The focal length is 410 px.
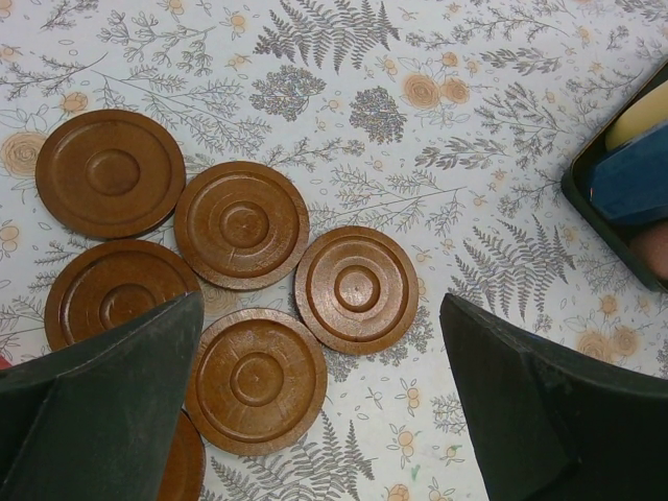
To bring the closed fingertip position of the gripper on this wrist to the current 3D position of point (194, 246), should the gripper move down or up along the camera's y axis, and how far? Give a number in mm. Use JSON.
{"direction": "up", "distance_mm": 24}

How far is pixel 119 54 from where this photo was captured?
355mm

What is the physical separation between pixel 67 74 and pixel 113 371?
353mm

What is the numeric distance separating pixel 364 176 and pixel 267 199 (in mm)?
97

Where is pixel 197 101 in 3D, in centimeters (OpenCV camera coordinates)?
(-11.4, -13.5, 36.1)

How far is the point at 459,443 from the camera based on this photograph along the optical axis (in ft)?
1.138

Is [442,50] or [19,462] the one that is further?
[442,50]

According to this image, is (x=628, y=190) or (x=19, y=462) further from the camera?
(x=628, y=190)

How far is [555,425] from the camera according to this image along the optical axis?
77 millimetres

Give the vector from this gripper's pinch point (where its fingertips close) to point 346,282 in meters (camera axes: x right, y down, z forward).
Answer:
(0.018, 0.006, 0.199)

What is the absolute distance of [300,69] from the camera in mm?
393

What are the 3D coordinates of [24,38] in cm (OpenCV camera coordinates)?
(-25.3, -18.1, 33.9)

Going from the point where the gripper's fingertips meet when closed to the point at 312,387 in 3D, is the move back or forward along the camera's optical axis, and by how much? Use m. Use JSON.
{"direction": "forward", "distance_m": 0.171}

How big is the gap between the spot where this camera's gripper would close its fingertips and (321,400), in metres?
0.194

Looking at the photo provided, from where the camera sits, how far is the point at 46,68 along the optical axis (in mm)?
338

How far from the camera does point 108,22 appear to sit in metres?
0.359

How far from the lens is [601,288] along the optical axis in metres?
0.416

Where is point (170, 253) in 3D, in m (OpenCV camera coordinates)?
(-0.120, -0.001, 0.316)

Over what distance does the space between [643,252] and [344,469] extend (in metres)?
0.364

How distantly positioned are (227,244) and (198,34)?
0.672 ft

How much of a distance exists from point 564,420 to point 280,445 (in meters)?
0.268

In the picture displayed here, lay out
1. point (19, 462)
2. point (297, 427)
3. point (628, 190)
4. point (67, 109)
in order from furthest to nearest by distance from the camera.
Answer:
point (628, 190) > point (67, 109) > point (297, 427) > point (19, 462)

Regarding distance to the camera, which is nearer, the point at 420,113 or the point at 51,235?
the point at 51,235

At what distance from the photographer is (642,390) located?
0.065 meters

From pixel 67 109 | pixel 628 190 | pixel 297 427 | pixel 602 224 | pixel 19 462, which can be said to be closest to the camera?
pixel 19 462

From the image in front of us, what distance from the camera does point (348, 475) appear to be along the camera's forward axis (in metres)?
0.321

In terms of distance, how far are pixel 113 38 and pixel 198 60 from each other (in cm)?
7.4
